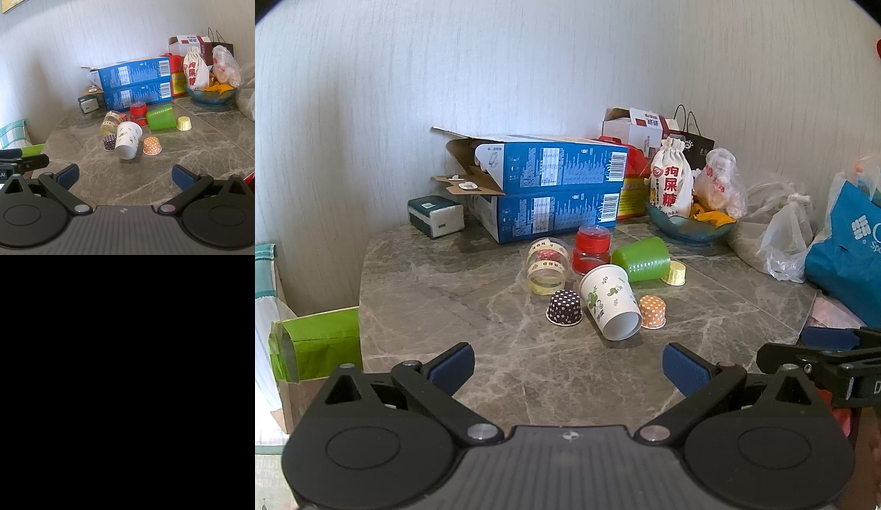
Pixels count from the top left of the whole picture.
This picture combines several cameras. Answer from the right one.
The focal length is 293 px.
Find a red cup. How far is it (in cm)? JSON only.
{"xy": [591, 249], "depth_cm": 47.5}
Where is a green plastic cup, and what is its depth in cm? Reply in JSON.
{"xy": [641, 259], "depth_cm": 45.8}
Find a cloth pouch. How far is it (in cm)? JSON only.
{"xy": [671, 183], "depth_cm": 60.9}
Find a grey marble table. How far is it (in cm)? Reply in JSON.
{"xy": [450, 298], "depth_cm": 40.9}
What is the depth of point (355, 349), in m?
0.37
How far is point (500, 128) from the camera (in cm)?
69.9
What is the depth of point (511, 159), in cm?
49.6
